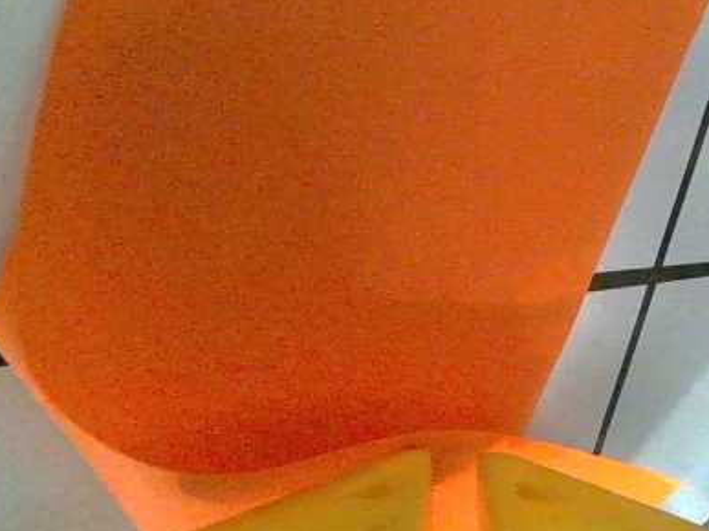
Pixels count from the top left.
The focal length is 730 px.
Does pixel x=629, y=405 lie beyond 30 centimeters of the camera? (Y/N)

N.

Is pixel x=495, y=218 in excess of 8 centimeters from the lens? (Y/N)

Y.

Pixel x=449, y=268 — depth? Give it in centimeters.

Close to 10.8 centimeters.

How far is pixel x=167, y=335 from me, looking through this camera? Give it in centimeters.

Maybe 8.4 centimeters.

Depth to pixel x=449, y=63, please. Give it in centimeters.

Somewhere near 9.3 centimeters.

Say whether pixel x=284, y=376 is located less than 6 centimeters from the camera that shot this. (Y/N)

N.

